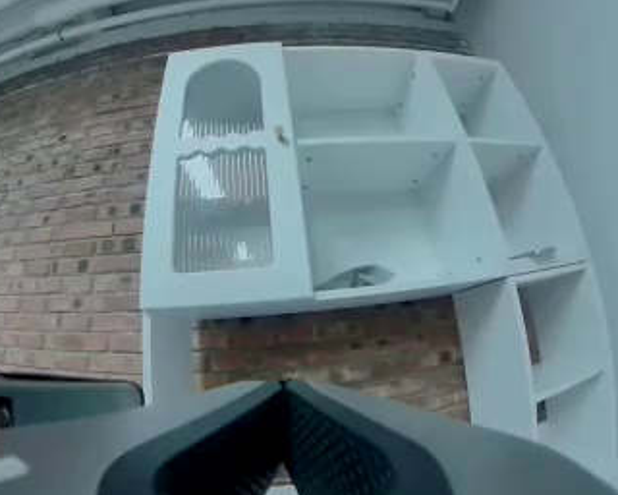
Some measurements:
the depth at pixel [134, 55]? -> Its depth is about 1052 mm.
the depth at pixel [53, 279]? -> Its depth is about 743 mm.
the depth at pixel [338, 12]? -> Its depth is about 1209 mm.
the depth at pixel [329, 372]? -> Its depth is about 747 mm.
the depth at pixel [331, 231]? -> Its depth is about 785 mm.
the depth at pixel [257, 248]? -> Its depth is about 506 mm.
What's the distance to pixel [516, 80] from the camera position? -> I'd say 988 mm.
Let me check the distance from pixel [338, 12] to pixel [331, 231]. -> roughly 1197 mm
